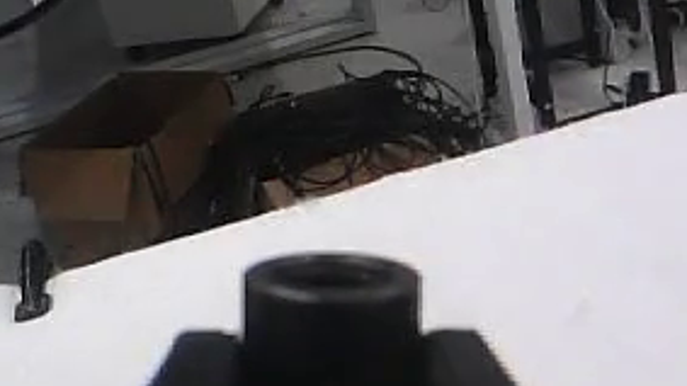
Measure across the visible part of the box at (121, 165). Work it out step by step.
Actual size ≈ 36.5 cm
Opposite edges: (34, 201), (226, 124)
Size in pixels = √((226 - 34)² + (201 - 124)²) = 207 px
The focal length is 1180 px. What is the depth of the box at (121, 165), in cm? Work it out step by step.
Distance from the camera = focal length × actual size / size in pixels = 1180 × 36.5 / 207 = 208.1 cm
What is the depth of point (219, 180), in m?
2.088
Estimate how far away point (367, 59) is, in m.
2.746
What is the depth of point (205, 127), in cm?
214.8
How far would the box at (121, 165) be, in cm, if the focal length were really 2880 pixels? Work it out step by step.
Distance from the camera = focal length × actual size / size in pixels = 2880 × 36.5 / 207 = 507.8 cm
